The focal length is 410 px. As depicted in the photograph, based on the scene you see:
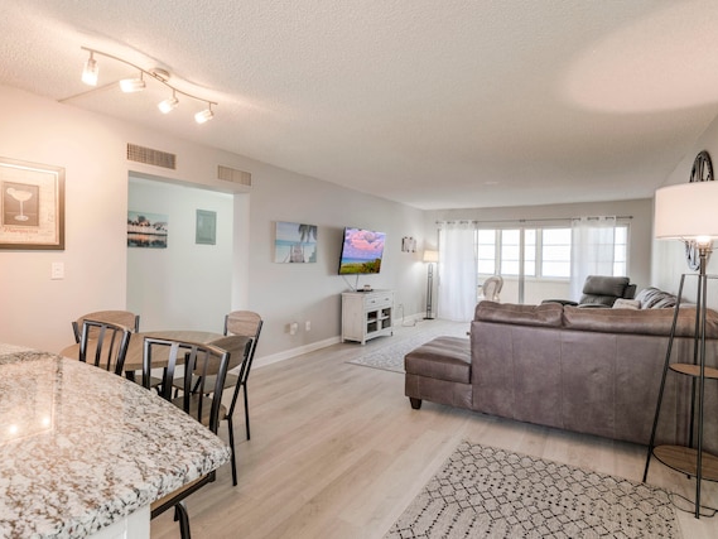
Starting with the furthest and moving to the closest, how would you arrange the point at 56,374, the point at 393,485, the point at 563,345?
the point at 563,345
the point at 393,485
the point at 56,374

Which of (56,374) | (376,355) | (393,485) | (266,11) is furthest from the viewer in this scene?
(376,355)

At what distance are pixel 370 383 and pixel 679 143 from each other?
140 inches

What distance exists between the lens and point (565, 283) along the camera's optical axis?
745cm

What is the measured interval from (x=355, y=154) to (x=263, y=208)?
1234 mm

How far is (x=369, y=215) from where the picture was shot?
21.8ft

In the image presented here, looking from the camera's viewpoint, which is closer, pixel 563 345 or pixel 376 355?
pixel 563 345

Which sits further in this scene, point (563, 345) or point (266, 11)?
point (563, 345)

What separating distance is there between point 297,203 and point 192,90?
2488 millimetres

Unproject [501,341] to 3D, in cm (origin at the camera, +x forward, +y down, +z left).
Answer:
(298, 53, -104)

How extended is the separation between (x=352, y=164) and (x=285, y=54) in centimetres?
246

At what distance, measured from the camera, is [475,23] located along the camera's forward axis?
185 cm

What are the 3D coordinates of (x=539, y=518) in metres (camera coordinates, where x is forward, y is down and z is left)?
(1.98, 1.21, -0.88)

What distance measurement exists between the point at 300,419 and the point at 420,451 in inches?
39.1

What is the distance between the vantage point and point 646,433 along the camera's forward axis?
2.56 m

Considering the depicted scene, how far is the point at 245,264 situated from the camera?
4.48 m

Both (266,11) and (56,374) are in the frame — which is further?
(266,11)

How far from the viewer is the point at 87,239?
319 centimetres

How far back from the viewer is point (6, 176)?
108 inches

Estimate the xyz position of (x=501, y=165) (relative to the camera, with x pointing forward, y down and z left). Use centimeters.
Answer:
(452, -115, -158)

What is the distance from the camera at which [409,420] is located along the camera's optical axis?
3173 mm

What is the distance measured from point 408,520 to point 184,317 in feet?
14.7

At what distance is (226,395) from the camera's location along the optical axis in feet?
12.1
